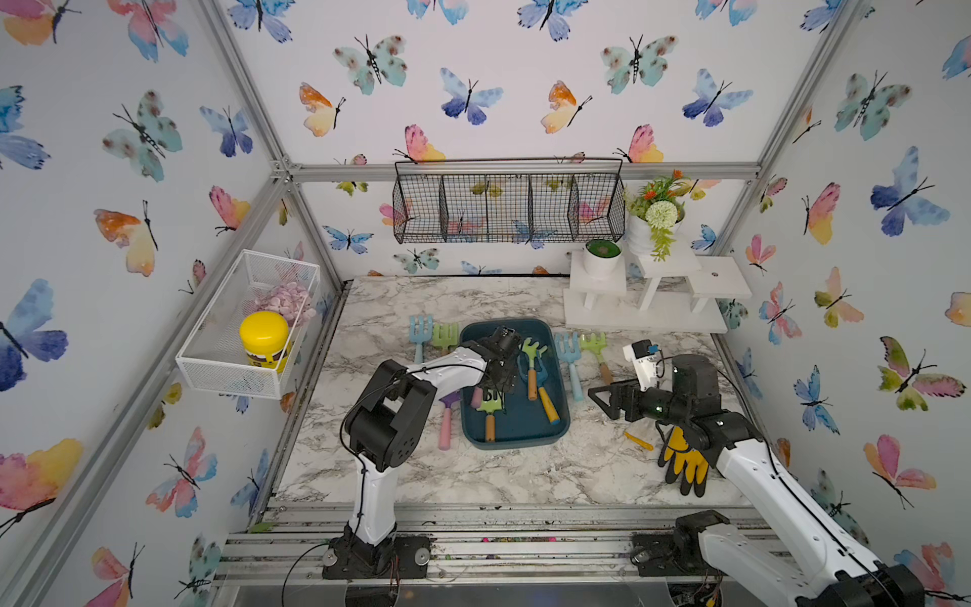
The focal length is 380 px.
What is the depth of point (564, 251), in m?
1.21
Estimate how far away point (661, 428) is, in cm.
69.6
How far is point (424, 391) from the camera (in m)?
0.53
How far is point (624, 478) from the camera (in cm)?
85.8
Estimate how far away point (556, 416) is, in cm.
92.1
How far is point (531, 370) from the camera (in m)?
0.99
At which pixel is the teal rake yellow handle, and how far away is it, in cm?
(553, 413), 92.7 cm
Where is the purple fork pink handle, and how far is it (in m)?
(445, 428), 0.913 m
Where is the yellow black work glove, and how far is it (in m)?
(678, 460), 0.861 m
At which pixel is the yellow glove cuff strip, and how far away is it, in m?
(648, 445), 0.885 m
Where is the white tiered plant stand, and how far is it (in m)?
(675, 293), 1.224 m
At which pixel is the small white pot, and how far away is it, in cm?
(601, 257), 96.5 cm
